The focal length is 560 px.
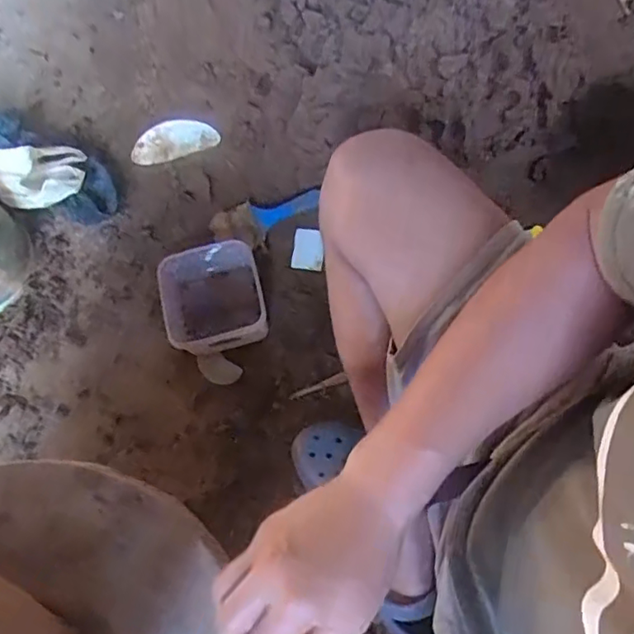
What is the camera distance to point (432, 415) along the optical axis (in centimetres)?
38.7

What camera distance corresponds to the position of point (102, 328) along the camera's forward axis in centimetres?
82.7

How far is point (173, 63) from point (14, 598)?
34.32 inches

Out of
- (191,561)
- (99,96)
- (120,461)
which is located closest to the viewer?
(191,561)

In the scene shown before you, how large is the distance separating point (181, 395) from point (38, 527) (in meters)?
0.32

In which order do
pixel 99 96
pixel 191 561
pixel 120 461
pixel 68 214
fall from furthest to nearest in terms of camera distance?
1. pixel 99 96
2. pixel 68 214
3. pixel 120 461
4. pixel 191 561

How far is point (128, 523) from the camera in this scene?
49.6 centimetres

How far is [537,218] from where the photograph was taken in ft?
3.01

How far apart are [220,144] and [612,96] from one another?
606 millimetres

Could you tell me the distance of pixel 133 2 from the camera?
3.278 feet

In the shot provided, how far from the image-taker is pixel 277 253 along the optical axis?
0.83 m

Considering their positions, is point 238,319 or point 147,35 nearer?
point 238,319

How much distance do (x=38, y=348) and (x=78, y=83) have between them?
1.450 ft

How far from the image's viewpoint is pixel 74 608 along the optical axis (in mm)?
473

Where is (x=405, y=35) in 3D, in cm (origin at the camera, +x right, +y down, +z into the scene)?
(12.4, -39.1, 78.4)

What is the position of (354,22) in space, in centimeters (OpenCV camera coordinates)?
(5.4, -42.3, 81.0)

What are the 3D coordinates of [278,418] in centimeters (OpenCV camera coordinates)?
(-5.4, 14.4, 79.4)

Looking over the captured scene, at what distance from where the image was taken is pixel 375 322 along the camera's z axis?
21.41 inches

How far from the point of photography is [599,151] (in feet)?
2.85

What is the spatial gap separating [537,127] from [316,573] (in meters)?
0.71

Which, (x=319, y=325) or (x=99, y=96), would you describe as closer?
(x=319, y=325)

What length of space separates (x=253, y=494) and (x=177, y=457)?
0.386 feet

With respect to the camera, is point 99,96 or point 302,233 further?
point 99,96
